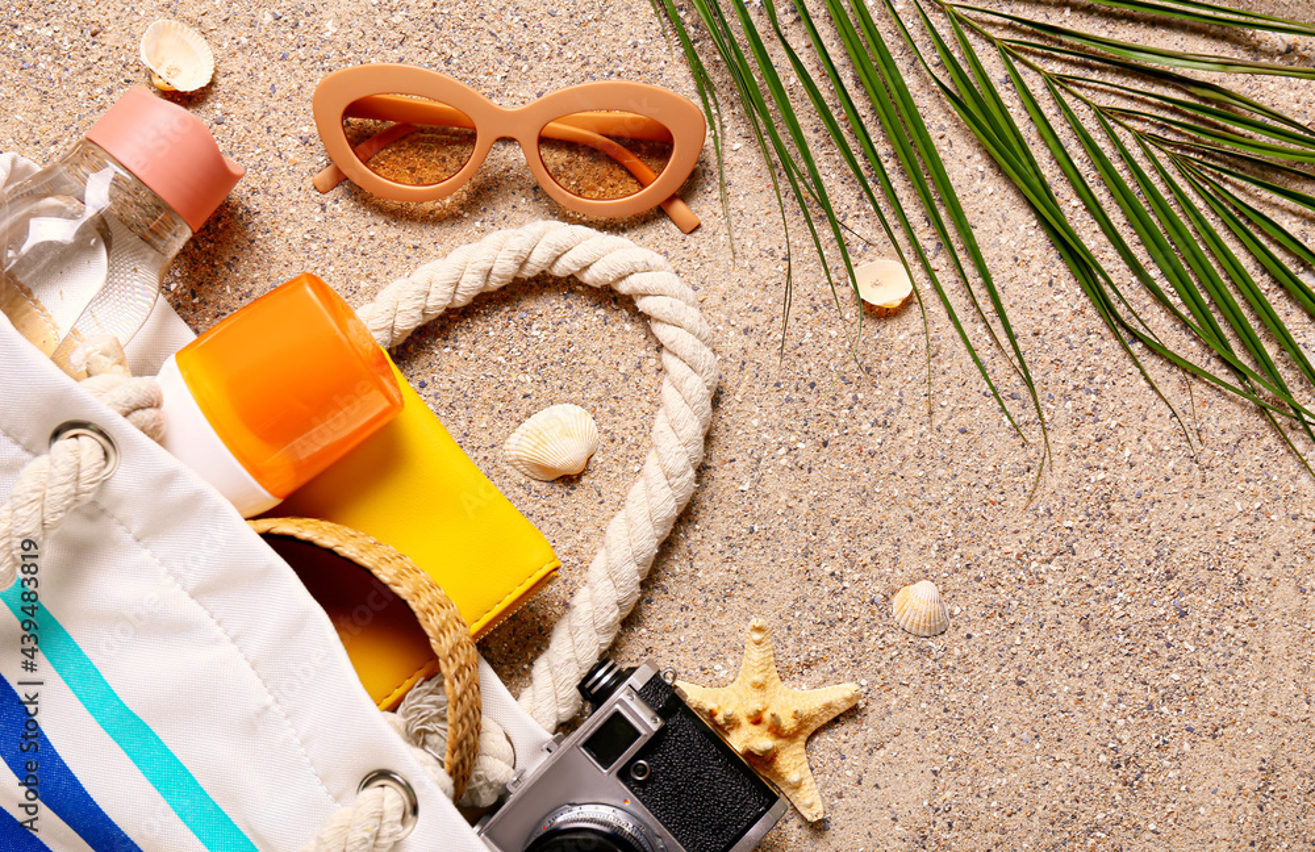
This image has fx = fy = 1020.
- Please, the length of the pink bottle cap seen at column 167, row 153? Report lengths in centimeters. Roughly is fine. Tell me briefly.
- Roughly 5 centimetres.
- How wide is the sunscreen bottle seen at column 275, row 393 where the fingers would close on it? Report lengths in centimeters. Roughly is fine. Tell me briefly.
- Looks like 6 centimetres.
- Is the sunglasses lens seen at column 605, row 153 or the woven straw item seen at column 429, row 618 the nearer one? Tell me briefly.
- Looks like the woven straw item.
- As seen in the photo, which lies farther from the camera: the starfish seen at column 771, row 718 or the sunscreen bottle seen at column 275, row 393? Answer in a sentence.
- I think the starfish.
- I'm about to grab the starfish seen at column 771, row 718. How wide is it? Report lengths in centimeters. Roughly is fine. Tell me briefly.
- Best guess: 7 centimetres.
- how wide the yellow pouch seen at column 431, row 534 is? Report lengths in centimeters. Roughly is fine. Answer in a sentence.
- It's about 9 centimetres across.
